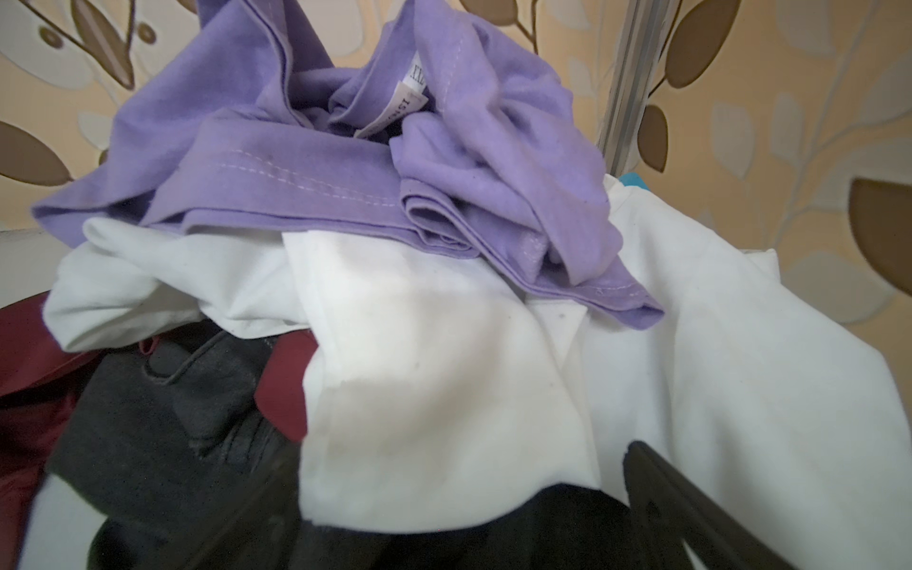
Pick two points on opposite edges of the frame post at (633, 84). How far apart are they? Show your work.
True size: about 4.7 cm
Edge pixels: (612, 78), (649, 89)
Size in the image = sqrt((649 - 612)^2 + (89 - 78)^2) = 39 px
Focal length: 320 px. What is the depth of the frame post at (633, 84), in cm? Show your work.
Distance = focal length * true size / size in the image = 320 * 4.7 / 39 = 38.6 cm
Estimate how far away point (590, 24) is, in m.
0.385
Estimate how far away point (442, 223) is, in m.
0.140
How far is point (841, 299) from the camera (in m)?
0.245
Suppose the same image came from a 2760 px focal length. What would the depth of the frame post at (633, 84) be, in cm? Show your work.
Distance = focal length * true size / size in the image = 2760 * 4.7 / 39 = 332.6 cm
